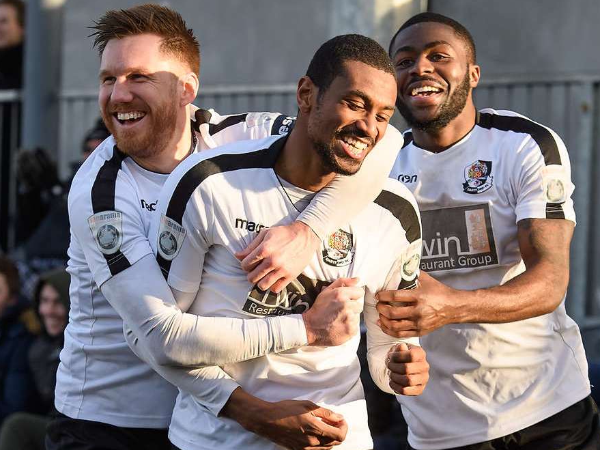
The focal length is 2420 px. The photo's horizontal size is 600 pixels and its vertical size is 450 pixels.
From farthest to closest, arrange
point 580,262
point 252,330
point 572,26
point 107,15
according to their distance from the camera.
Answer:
point 572,26
point 580,262
point 107,15
point 252,330

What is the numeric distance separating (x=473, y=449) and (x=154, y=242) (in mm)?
2231

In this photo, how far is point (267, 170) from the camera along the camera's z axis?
7.17 metres

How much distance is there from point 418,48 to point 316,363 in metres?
2.33

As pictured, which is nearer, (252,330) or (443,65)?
(252,330)

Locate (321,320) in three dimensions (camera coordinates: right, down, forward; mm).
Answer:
(60, 272, 6886)

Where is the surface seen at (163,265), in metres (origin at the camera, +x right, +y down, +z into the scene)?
(-0.40, 0.12, 7.01)

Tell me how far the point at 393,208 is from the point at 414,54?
1768 millimetres

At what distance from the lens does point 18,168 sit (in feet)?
55.4

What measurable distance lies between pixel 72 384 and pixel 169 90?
3.39 ft

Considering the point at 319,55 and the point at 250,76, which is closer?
the point at 319,55

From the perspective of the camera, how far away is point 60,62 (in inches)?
768

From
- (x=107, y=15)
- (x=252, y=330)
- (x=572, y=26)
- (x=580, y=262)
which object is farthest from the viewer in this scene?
(x=572, y=26)

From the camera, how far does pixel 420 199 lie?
9099mm

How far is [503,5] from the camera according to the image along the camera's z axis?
19.6m

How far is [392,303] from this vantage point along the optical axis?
23.6 feet

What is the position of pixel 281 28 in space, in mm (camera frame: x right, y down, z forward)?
(-167, -1782, 21930)

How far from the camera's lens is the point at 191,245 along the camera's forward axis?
22.8ft

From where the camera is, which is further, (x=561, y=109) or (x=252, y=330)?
(x=561, y=109)

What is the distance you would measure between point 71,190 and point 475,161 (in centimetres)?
186

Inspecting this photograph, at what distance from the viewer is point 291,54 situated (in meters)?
21.8

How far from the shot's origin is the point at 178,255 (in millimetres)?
6944

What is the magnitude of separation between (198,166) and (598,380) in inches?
290
